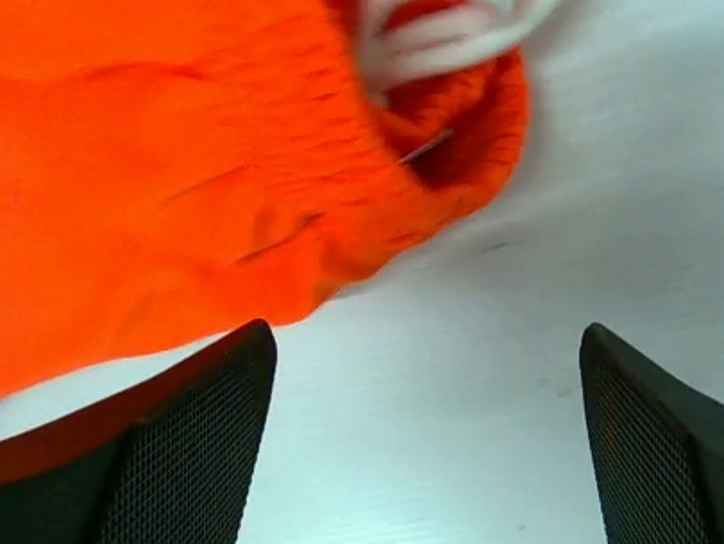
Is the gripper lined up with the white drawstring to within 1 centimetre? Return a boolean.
False
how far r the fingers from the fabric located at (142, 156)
11.4 centimetres.
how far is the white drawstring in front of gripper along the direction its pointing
7.1 centimetres.
